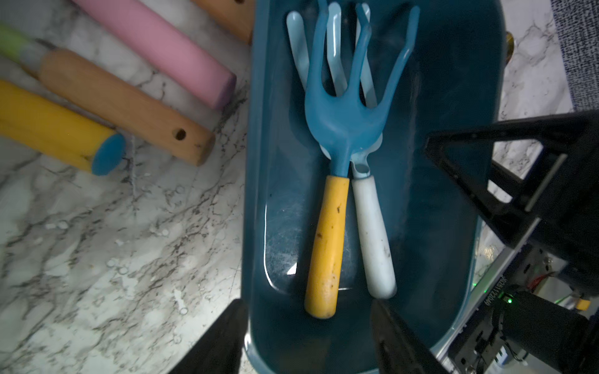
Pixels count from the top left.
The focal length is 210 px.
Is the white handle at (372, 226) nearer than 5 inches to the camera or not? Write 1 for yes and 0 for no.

0

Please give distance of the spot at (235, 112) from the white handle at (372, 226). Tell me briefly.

About 5.0 inches, straight-line.

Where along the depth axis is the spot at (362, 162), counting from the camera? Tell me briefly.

Close to 6.4 inches.

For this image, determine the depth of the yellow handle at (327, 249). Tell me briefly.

5.9 inches or so.

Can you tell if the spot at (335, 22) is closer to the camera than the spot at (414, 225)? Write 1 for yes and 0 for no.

1

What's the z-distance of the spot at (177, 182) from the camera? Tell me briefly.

It's 5.3 inches away.

